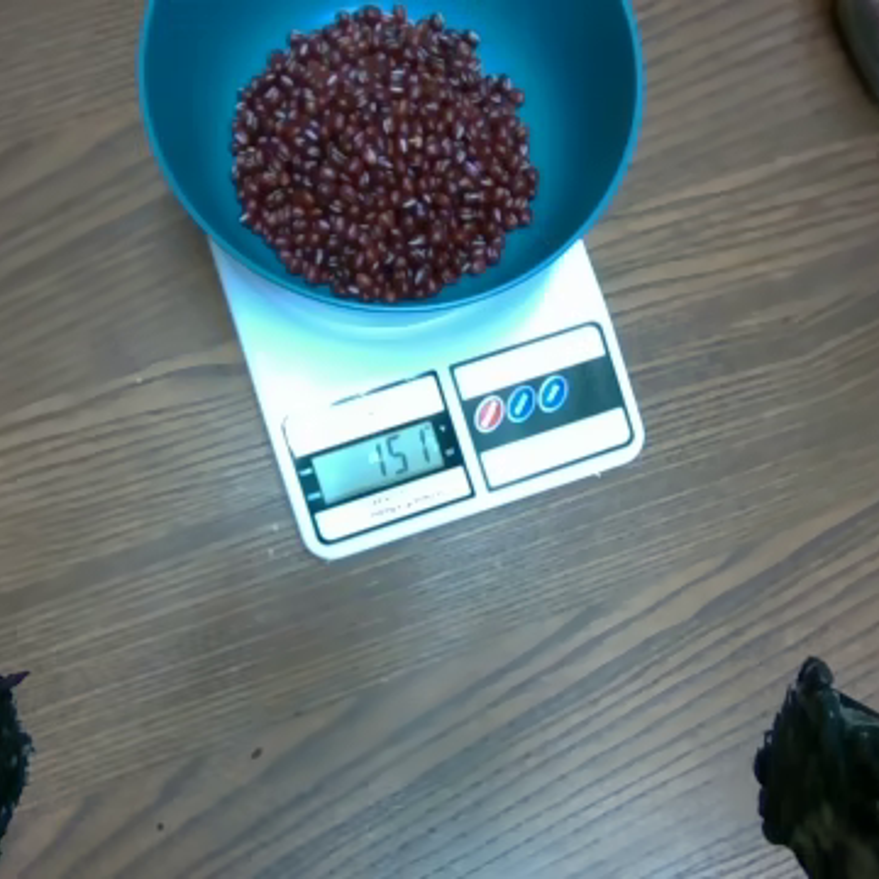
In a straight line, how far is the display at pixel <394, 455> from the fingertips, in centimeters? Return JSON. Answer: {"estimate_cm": 24.0}
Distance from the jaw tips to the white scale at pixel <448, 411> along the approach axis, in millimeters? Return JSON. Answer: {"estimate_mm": 237}
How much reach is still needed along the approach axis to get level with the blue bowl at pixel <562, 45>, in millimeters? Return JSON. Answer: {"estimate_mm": 273}
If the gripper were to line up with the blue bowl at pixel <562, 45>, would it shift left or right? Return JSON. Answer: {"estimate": "right"}
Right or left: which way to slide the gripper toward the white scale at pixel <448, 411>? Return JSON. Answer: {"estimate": "right"}
